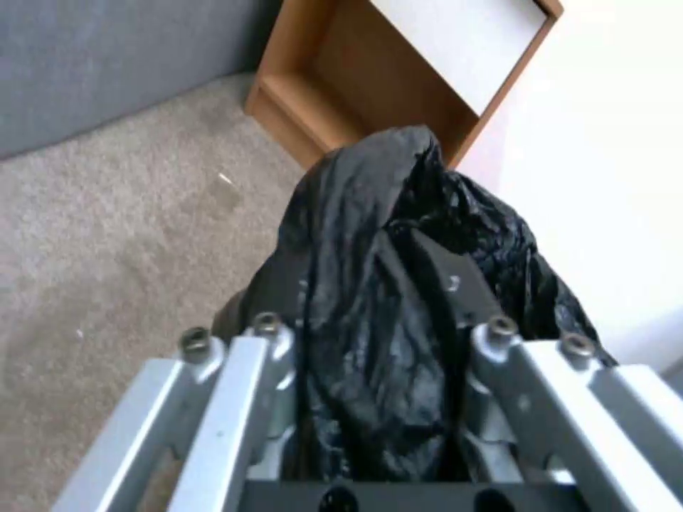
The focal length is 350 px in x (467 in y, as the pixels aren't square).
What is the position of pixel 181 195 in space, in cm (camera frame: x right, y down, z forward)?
(-22.7, -6.5, 49.4)

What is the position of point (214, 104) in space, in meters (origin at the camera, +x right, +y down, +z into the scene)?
(-0.244, -0.220, 0.670)

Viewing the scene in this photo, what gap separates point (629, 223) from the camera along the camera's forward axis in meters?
0.905

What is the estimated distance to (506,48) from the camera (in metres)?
0.569

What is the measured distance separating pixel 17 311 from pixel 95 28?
0.240m

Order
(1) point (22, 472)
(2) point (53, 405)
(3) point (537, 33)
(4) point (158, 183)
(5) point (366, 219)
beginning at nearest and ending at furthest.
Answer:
(5) point (366, 219) < (1) point (22, 472) < (2) point (53, 405) < (4) point (158, 183) < (3) point (537, 33)

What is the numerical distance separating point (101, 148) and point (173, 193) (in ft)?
0.311

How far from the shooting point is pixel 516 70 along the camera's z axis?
577 millimetres

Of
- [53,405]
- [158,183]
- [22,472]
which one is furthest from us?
[158,183]

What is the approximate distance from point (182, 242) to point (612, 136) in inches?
38.93

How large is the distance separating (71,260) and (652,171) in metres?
1.174

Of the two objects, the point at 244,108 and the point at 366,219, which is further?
the point at 244,108

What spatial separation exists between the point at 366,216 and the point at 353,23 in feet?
2.905

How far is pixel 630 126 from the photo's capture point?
83.5cm

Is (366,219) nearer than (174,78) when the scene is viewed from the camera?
Yes

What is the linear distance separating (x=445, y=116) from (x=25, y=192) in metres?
0.844

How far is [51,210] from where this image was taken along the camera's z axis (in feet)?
1.204

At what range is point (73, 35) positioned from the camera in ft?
1.189

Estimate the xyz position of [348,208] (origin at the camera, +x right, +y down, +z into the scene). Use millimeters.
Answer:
(3, -14, 139)

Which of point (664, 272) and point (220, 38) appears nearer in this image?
point (220, 38)

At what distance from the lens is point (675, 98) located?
79.5cm

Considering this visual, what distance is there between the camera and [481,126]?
0.619 metres

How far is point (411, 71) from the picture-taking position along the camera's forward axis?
2.953 ft
